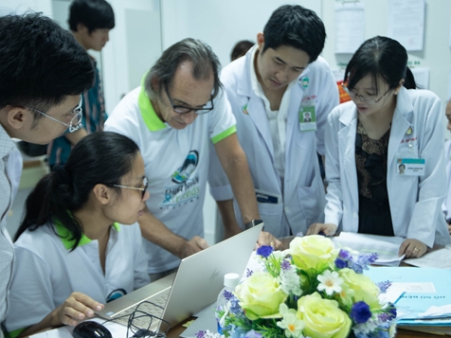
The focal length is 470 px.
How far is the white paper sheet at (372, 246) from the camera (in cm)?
179.4
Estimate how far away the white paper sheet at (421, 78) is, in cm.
307.8
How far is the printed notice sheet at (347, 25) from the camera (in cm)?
329.7
